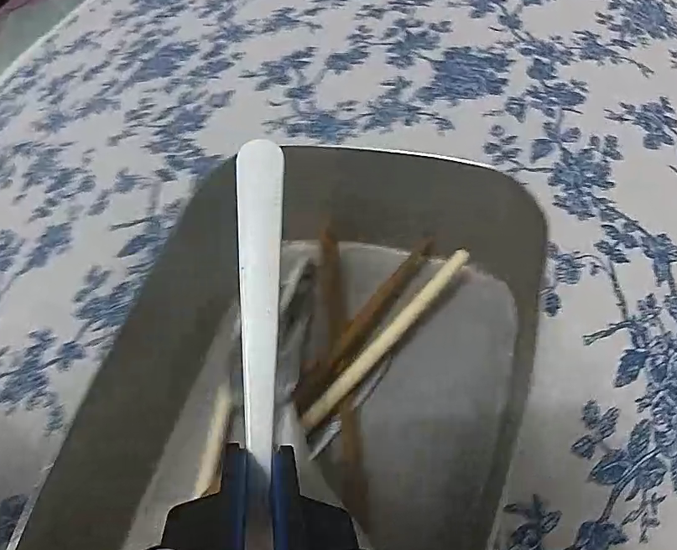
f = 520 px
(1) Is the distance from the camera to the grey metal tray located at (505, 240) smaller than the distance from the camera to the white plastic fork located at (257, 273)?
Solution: no
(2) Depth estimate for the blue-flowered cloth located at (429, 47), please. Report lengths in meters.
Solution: 0.312 m
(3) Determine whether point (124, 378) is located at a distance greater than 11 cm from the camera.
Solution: yes
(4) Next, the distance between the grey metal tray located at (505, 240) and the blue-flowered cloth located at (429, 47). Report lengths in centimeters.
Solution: 19.0 cm
